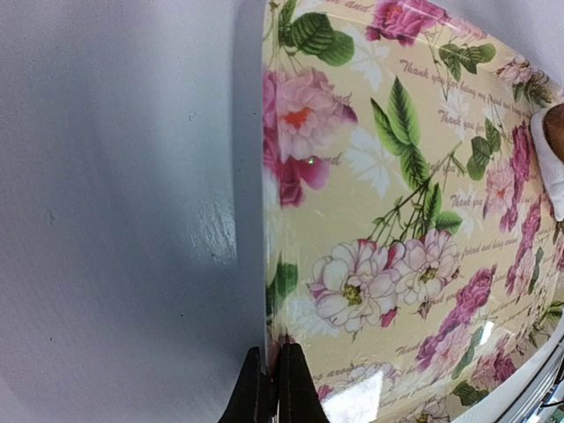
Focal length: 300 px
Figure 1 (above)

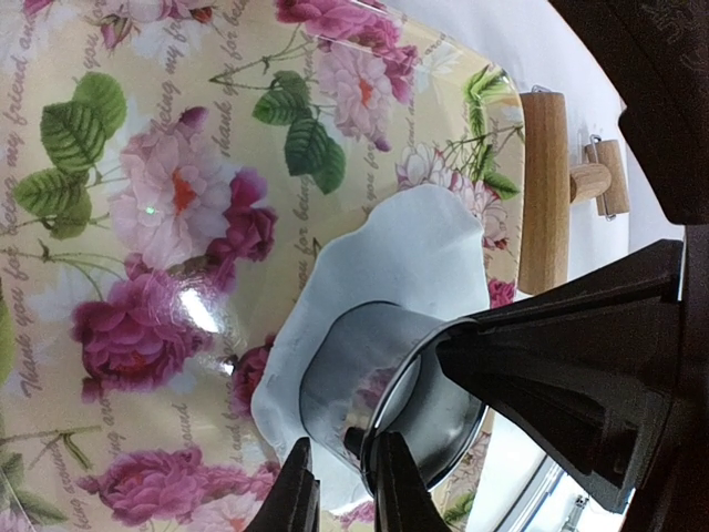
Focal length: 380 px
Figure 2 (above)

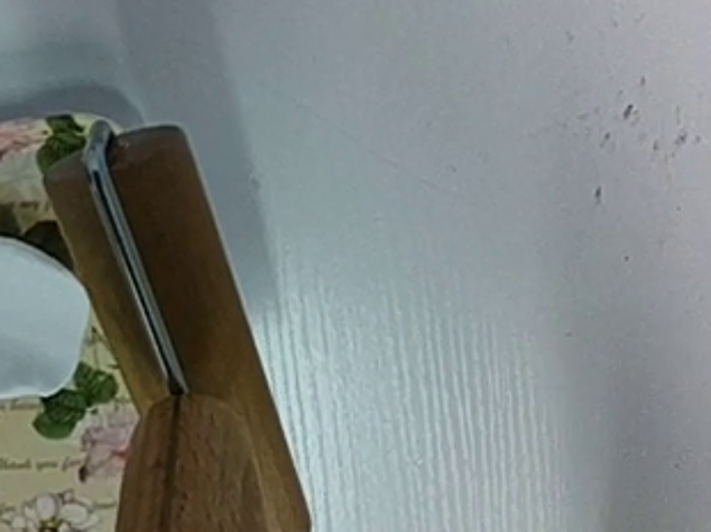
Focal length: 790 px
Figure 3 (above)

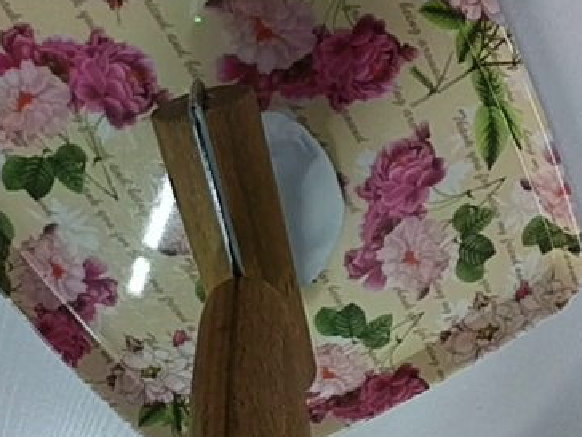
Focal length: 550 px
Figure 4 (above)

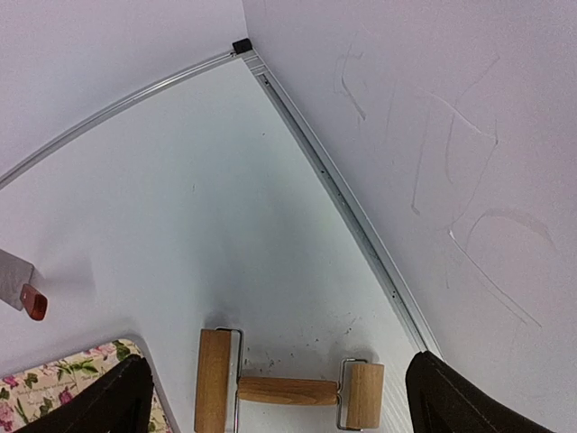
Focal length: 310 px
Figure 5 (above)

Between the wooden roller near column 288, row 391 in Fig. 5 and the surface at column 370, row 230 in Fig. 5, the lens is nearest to the wooden roller near column 288, row 391 in Fig. 5.
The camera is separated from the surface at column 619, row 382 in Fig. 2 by 60 mm.
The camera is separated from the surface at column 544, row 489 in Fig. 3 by 314 mm.
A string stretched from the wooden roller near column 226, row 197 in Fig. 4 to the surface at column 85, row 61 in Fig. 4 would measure 86 mm.
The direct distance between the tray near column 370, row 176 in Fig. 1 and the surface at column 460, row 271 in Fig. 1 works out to 73 mm.
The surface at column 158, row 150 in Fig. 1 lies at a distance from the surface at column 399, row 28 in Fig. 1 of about 97 mm.
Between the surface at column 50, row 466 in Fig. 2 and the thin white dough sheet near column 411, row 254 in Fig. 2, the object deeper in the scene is the thin white dough sheet near column 411, row 254 in Fig. 2.
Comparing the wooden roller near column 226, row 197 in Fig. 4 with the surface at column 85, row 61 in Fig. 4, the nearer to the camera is the wooden roller near column 226, row 197 in Fig. 4.
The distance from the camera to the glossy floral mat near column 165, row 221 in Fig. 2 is 76 mm.
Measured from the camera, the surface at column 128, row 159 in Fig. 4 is 193 mm away.
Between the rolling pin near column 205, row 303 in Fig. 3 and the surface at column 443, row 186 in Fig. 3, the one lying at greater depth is the surface at column 443, row 186 in Fig. 3.
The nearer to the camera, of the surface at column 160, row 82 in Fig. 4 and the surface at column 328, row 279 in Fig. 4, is the surface at column 160, row 82 in Fig. 4.
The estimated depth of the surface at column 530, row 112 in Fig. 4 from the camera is 195 mm.
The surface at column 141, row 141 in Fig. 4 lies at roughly 191 mm from the camera.
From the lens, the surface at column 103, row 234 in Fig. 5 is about 348 mm away.
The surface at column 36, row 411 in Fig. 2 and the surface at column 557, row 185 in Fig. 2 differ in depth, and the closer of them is the surface at column 36, row 411 in Fig. 2.
